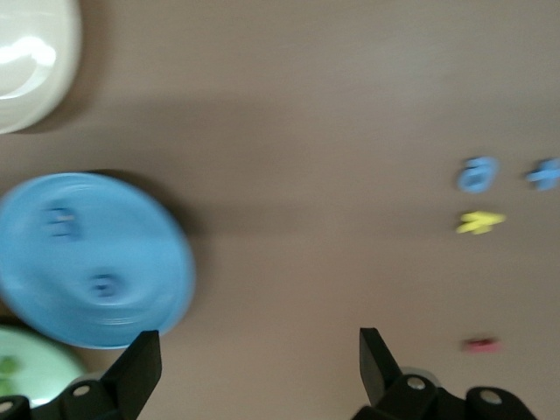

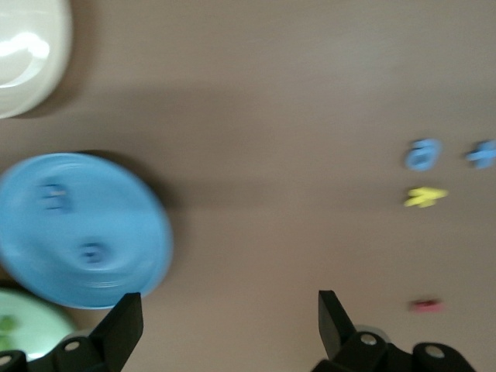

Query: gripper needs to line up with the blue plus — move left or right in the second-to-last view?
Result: right
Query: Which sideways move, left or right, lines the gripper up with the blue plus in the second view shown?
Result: right
